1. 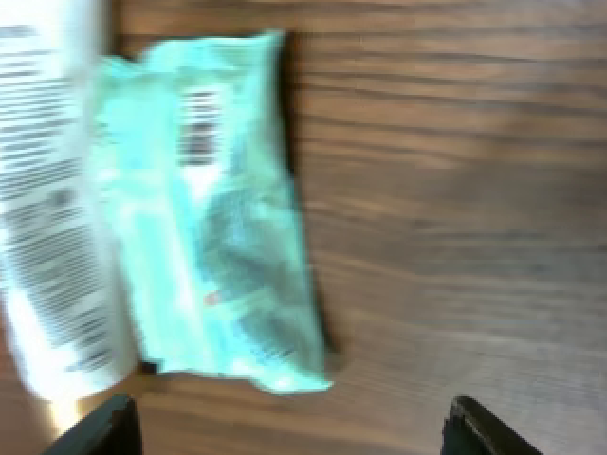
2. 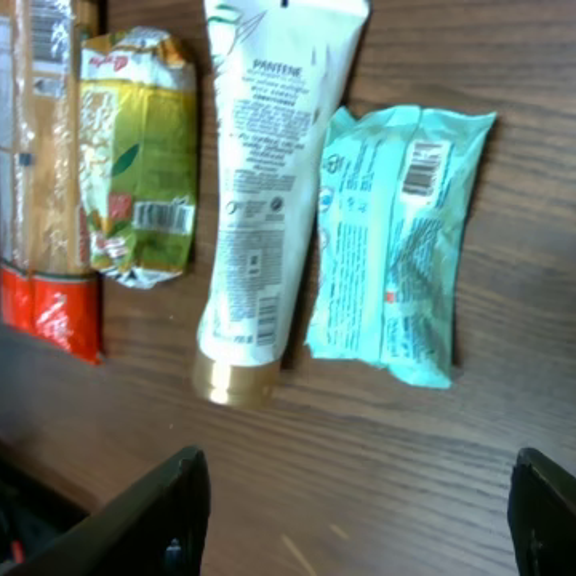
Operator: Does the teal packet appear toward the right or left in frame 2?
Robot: right
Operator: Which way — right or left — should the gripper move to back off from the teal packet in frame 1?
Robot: right
